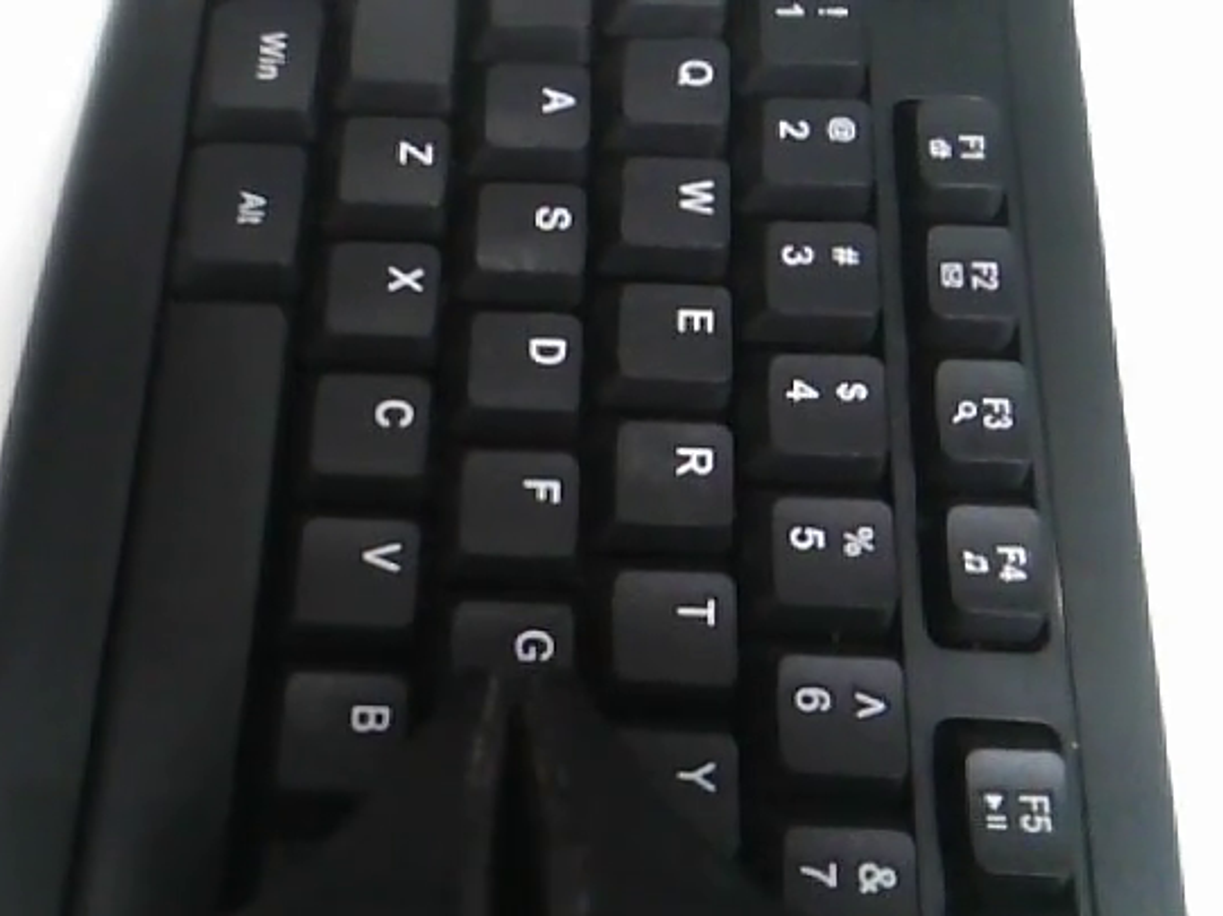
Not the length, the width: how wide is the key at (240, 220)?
1.7 cm
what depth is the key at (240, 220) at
14.9 cm
